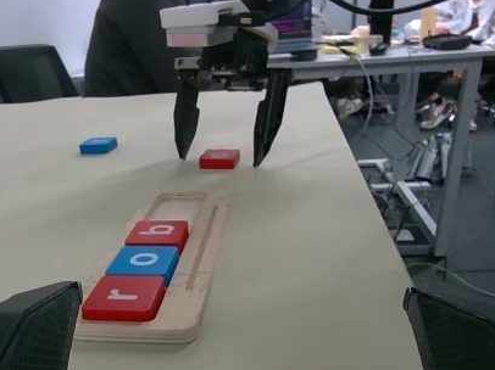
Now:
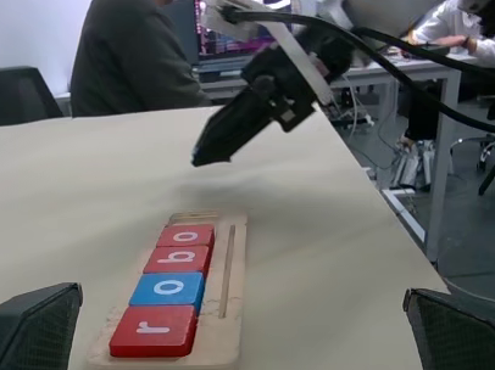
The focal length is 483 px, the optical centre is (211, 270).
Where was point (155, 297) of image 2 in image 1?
[130, 268]
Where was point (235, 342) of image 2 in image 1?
[196, 311]
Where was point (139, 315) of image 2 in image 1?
[112, 283]
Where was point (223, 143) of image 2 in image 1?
moved
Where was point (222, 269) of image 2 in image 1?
[197, 246]
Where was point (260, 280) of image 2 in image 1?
[234, 258]
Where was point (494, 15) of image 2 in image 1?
moved
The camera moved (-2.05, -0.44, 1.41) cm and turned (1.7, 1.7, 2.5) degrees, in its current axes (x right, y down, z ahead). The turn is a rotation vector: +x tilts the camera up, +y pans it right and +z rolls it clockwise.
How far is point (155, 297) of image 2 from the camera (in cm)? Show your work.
Match in image 1: (130, 268)
Lens distortion: small
Without the rotation = (130, 268) rotated by (-1.7, -1.7, -2.5) degrees = (115, 286)
Shift in x = 115 - 155 = -40 px
Pixels from centre = 115 - 211 = -96 px
Depth = (focal length · move right - pixels from centre · move ahead) / shift = (483 · (-2.05) - (-96) · 1.41) / (-40) = (-990.15 - (-135.36)) / (-40) = -854.79 / (-40) = 21.4 cm
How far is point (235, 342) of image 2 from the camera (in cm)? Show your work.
Match in image 1: (196, 311)
Lens distortion: small
Without the rotation = (196, 311) rotated by (-1.7, -1.7, -2.5) degrees = (184, 326)
Shift in x = 184 - 235 = -51 px
Pixels from centre = 184 - 211 = -27 px
Depth = (focal length · move right - pixels from centre · move ahead) / shift = (483 · (-2.05) - (-27) · 1.41) / (-51) = (-990.15 - (-38.07)) / (-51) = -952.08 / (-51) = 18.7 cm
